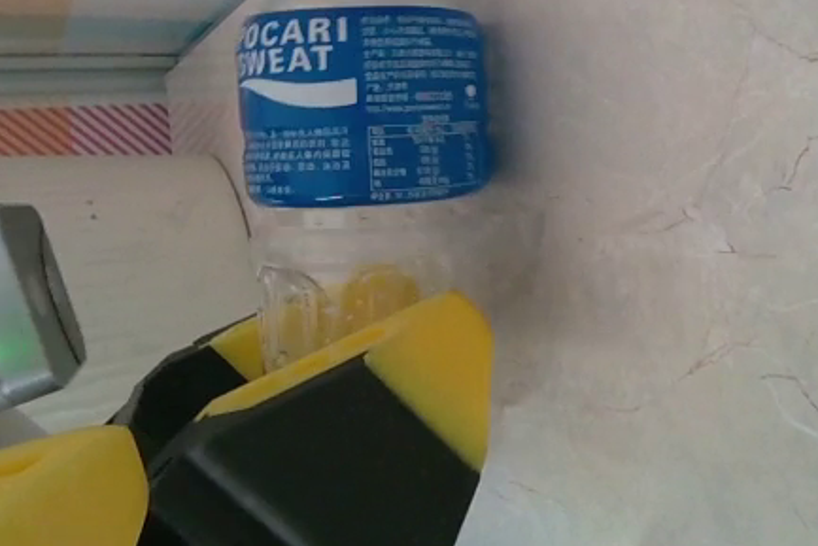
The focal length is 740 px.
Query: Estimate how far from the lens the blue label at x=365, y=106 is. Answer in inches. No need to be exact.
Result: Approximately 7 inches
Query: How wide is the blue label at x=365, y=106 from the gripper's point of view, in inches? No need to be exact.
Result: Approximately 2 inches
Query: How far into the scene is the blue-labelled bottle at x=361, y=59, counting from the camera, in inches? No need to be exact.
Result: Approximately 7 inches
